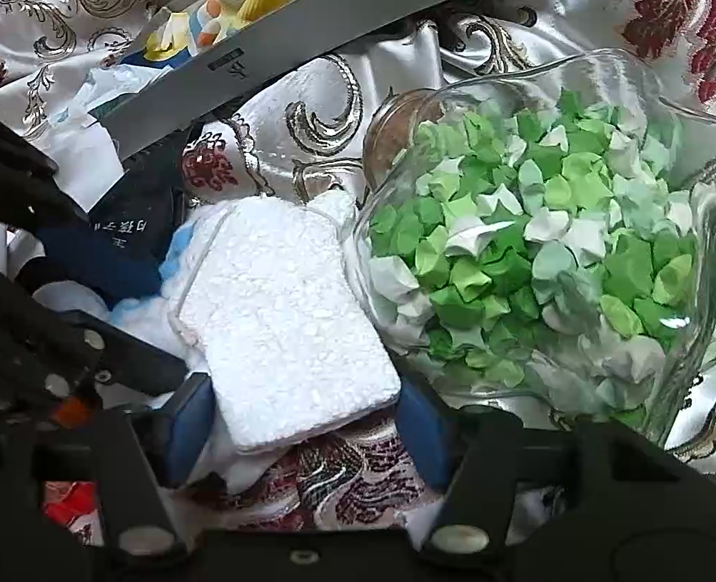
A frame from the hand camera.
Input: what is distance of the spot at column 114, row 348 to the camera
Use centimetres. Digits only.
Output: 12.9
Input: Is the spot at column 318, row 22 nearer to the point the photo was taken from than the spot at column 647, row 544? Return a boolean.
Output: false
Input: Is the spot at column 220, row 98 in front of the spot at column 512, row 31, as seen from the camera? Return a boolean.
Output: false
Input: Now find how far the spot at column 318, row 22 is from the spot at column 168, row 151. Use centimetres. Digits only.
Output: 9.9
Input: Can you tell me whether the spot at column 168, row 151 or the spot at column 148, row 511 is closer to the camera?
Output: spot at column 148, row 511
